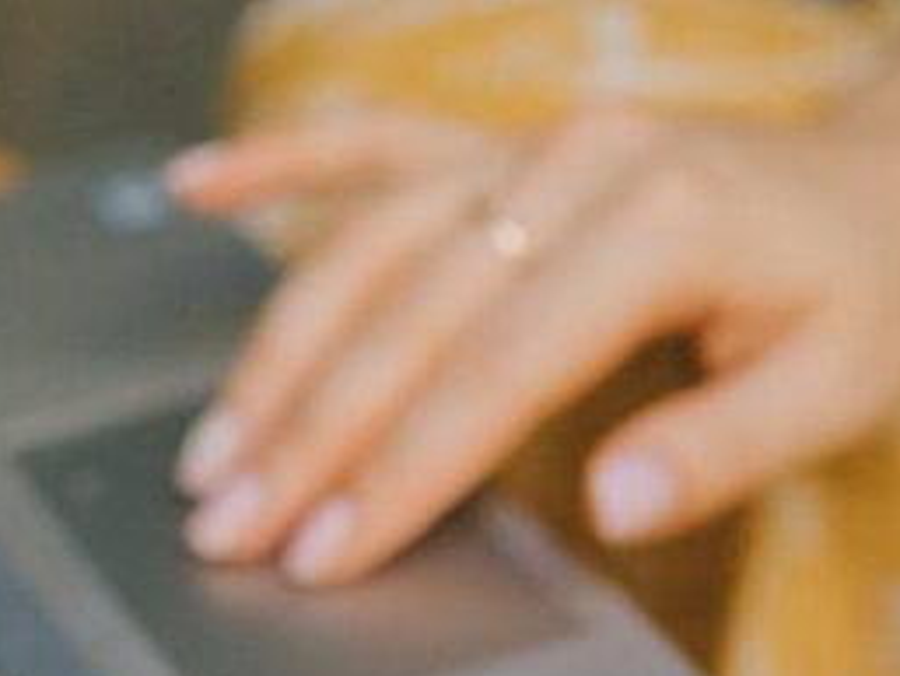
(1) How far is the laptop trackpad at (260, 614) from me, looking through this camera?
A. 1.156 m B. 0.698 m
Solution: B
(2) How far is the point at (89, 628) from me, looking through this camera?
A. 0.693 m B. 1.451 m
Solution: A
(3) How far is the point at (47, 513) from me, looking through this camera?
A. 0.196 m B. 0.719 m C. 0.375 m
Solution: B
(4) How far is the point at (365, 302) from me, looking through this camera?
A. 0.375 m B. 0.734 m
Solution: B
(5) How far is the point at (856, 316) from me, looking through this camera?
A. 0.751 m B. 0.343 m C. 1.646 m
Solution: A
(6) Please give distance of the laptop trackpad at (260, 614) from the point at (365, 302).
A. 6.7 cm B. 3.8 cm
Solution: A
